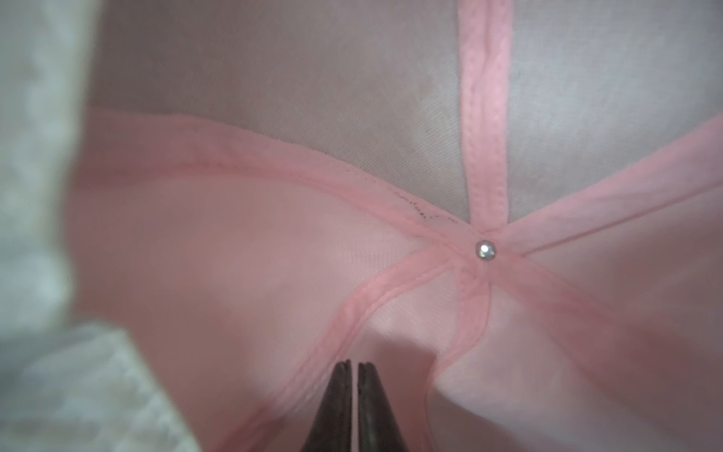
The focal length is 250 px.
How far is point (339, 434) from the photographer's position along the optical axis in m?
0.068

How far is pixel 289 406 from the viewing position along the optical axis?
131 mm

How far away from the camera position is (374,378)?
0.276 feet

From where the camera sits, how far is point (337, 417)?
71mm

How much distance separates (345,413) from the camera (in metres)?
0.073

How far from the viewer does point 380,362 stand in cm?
14.1
